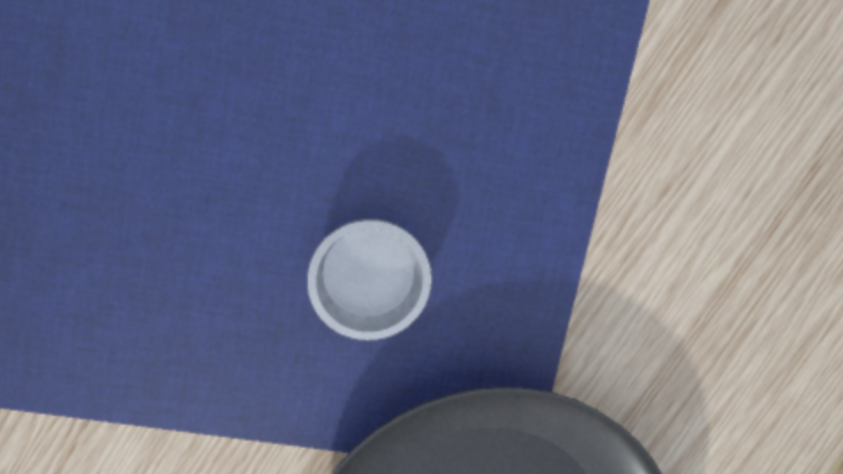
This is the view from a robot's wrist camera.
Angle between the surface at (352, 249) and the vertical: 90 degrees
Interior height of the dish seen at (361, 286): 0.013 metres
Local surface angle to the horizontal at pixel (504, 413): 22 degrees
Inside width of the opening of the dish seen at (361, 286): 0.049 metres
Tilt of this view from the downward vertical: 15 degrees
